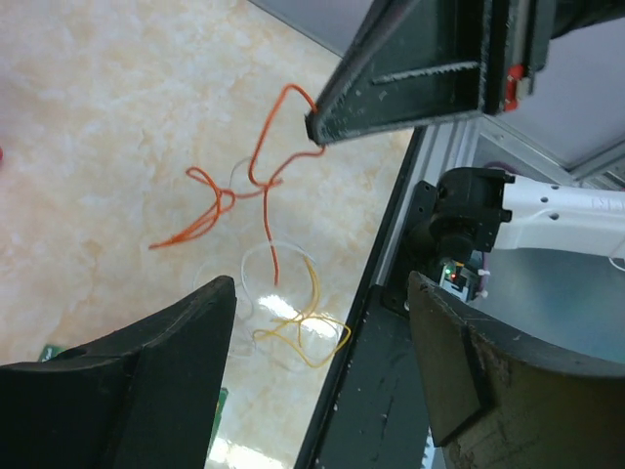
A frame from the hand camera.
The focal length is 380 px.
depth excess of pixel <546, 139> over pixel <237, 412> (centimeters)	28.5
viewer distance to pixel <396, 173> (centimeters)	55.0
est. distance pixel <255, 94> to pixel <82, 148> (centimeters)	22.1
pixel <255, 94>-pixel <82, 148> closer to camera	pixel <82, 148>
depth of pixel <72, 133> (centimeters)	41.1
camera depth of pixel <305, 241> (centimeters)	46.3
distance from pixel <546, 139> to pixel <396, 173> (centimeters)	31.3
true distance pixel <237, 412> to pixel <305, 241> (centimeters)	19.9
